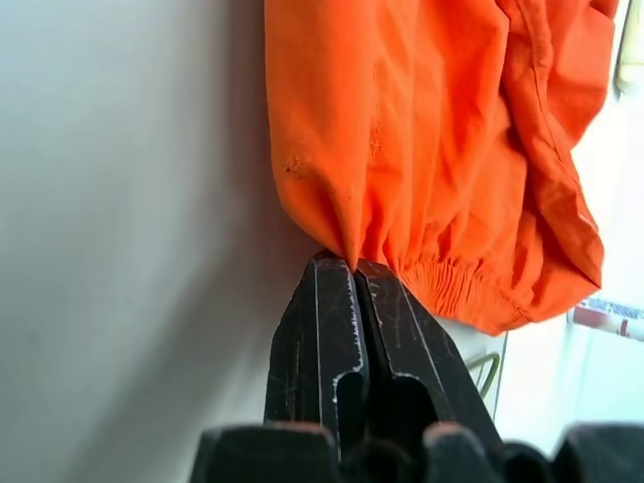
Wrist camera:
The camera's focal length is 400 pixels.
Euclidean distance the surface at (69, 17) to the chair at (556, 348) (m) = not found
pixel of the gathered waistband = (472, 292)
